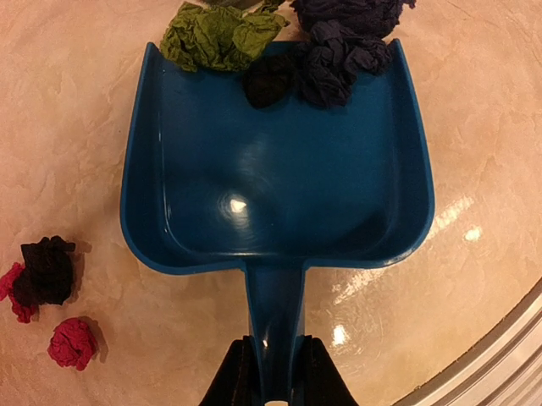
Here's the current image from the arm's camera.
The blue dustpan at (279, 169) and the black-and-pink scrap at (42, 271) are 126 mm apart.
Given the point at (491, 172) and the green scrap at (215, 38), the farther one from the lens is the point at (491, 172).
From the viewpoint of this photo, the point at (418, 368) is 130 mm away.
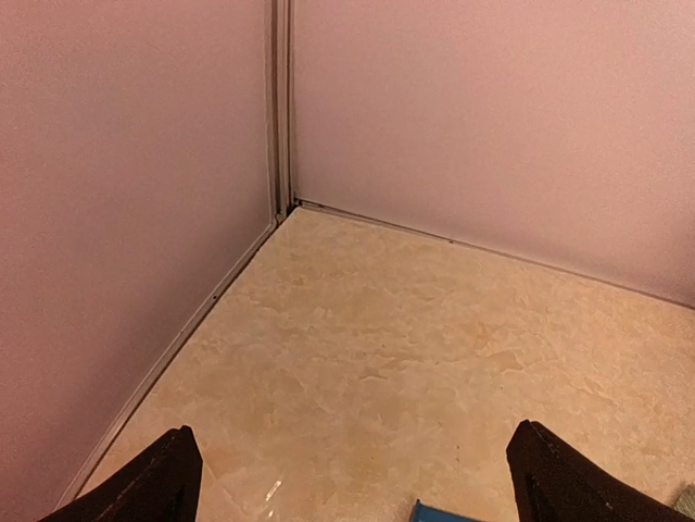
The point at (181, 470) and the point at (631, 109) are 556 mm apart.
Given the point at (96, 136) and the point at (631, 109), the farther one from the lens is the point at (631, 109).
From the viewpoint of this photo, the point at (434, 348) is 396 mm away.
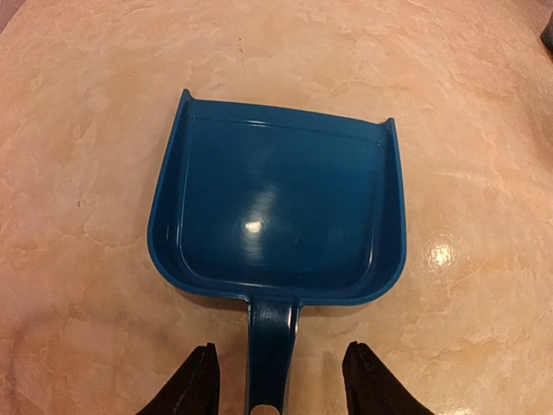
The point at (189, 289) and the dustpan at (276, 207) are 58 mm apart.
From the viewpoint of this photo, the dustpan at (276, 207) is 151 mm away.
